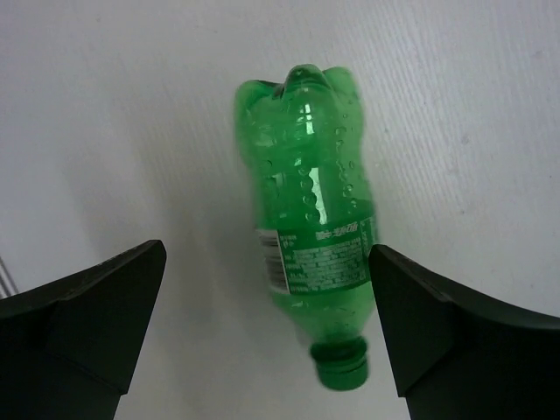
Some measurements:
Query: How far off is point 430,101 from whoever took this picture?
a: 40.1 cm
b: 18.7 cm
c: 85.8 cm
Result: b: 18.7 cm
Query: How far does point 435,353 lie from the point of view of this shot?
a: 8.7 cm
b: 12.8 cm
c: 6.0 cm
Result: a: 8.7 cm
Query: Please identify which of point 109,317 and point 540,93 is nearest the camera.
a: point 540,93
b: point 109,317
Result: b: point 109,317
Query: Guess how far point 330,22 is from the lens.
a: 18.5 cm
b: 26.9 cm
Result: a: 18.5 cm
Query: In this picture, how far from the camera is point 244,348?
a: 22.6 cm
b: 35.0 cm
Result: a: 22.6 cm
